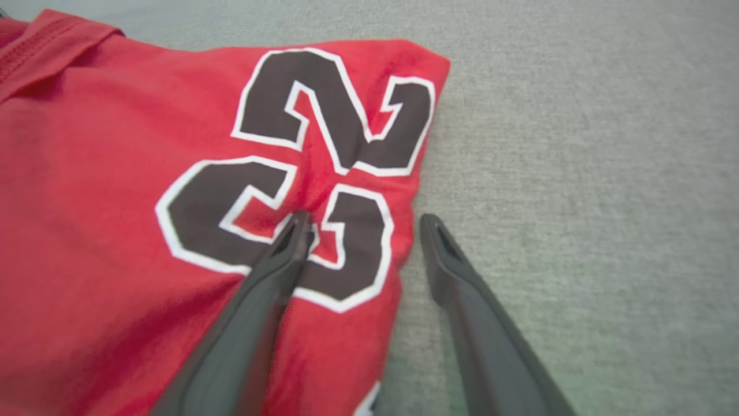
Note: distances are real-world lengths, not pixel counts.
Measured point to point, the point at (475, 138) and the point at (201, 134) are one hundred eight millimetres apart.
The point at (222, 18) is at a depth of two hundred nineteen millimetres.
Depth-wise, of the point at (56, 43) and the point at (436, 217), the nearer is the point at (436, 217).
